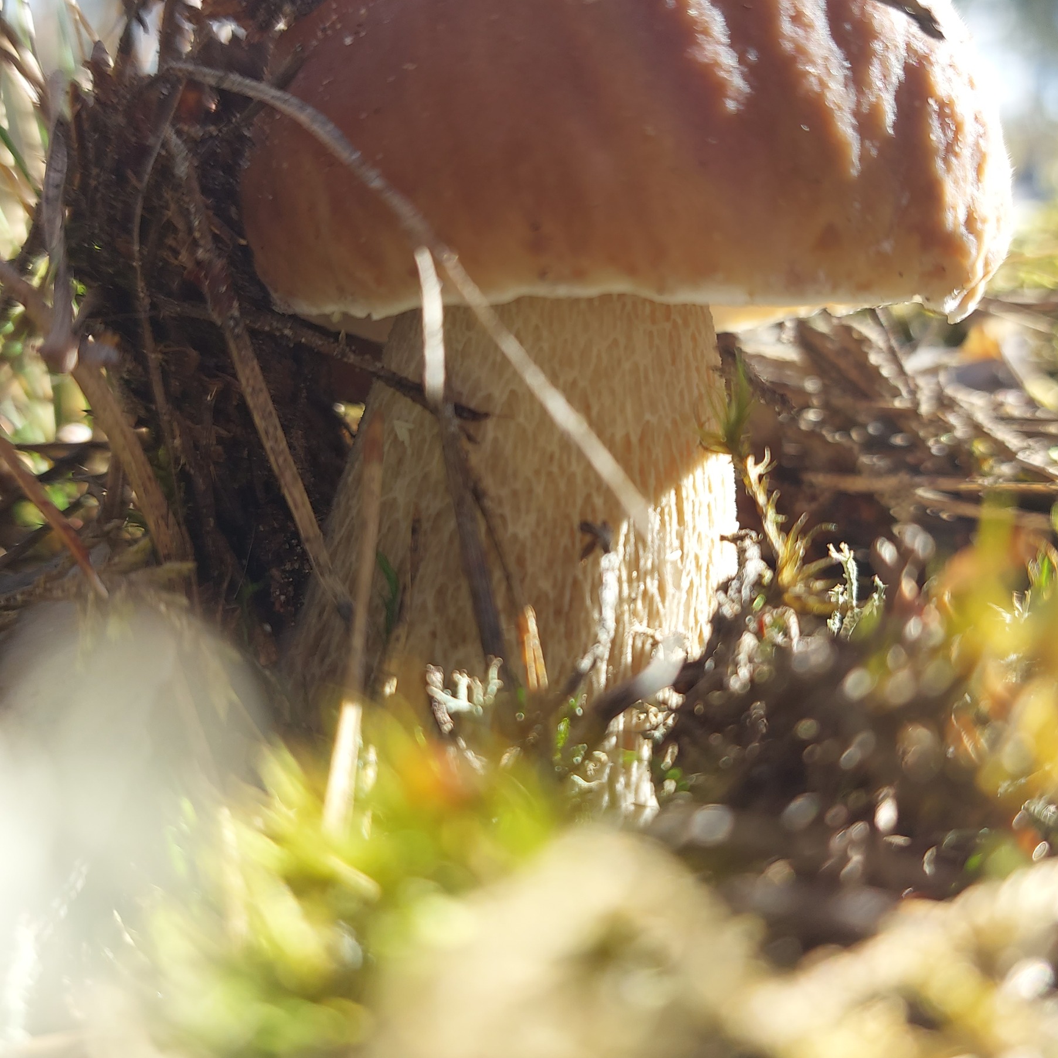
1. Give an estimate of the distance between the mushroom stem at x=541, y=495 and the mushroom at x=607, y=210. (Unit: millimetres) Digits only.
37
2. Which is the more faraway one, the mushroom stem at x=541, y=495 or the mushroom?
mushroom stem
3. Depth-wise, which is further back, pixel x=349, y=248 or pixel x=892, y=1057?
pixel x=349, y=248
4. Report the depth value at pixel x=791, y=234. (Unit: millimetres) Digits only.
132
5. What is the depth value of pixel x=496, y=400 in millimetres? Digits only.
153
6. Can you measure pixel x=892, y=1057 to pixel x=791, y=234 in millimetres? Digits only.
77
